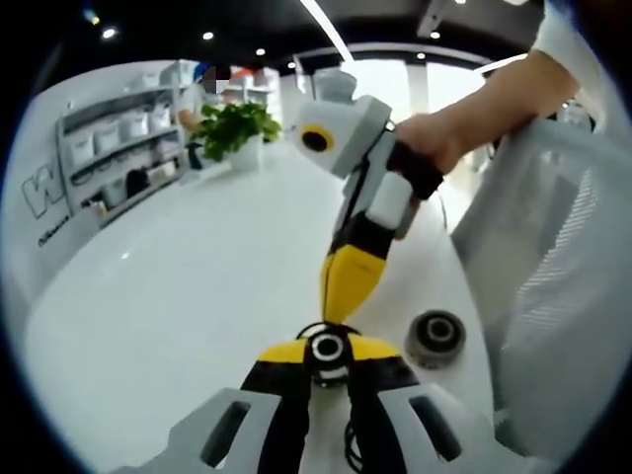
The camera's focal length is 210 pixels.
depth reading for the small metal wheel near 328,347 (centimeters): 12
range to the spot at 351,118 (centimeters): 13
depth at the spot at 445,319 (centimeters): 12
straight-line distance the spot at 351,118 to the small metal wheel near 328,347 (centimeters): 16
the spot at 471,240 z-depth (centimeters): 21
